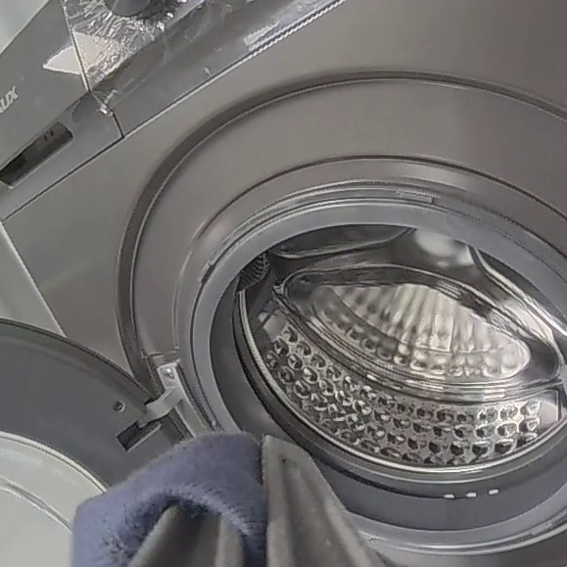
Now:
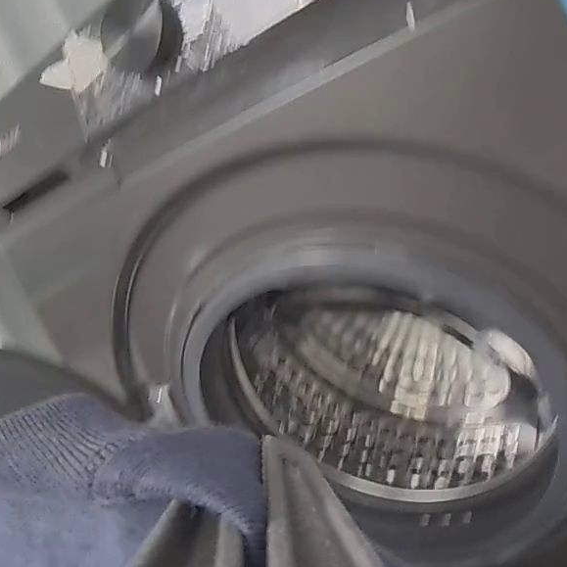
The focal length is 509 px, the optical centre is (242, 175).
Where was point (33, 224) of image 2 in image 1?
[32, 190]
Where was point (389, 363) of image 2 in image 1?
[403, 338]
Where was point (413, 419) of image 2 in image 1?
[430, 394]
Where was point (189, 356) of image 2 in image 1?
[199, 322]
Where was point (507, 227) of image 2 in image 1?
[539, 161]
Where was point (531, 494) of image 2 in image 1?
[561, 464]
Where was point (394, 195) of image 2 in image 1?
[415, 131]
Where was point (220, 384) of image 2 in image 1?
[232, 356]
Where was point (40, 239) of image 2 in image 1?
[38, 204]
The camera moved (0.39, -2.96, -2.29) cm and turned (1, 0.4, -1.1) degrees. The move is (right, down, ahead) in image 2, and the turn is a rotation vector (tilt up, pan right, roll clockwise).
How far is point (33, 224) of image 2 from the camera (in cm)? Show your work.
Same point in image 1: (32, 190)
Lens distortion: too large to triangulate
Depth ≈ 45.0 cm
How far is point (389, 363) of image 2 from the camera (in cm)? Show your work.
Same point in image 1: (403, 338)
Lens distortion: too large to triangulate
Depth ≈ 65.2 cm
